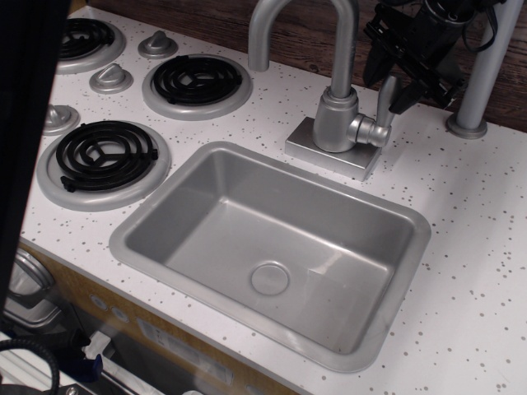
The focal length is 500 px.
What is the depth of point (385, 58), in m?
0.453
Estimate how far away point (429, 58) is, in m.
0.416
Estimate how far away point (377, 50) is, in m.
0.442
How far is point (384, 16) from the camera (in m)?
0.427
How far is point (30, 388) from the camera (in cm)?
27.3
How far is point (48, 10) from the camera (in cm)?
14.0
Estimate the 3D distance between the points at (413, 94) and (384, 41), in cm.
5.2
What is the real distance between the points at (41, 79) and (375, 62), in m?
0.356
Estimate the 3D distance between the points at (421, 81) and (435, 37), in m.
0.044
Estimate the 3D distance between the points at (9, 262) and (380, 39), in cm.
36.0
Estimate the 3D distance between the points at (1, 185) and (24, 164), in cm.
0.9
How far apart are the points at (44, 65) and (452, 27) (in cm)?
32.1
